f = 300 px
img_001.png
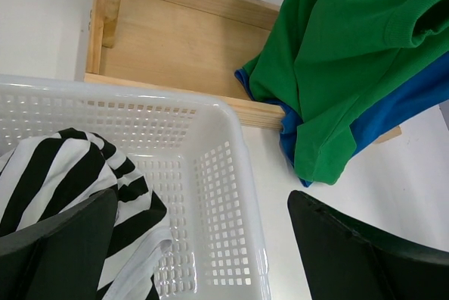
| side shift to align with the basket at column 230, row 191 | 0.027 metres to the right. |
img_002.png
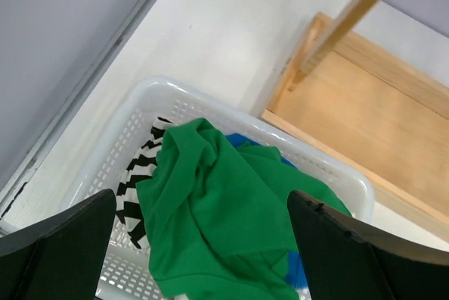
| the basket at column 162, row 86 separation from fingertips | 0.260 metres. |
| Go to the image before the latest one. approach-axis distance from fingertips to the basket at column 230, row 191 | 0.110 metres. |
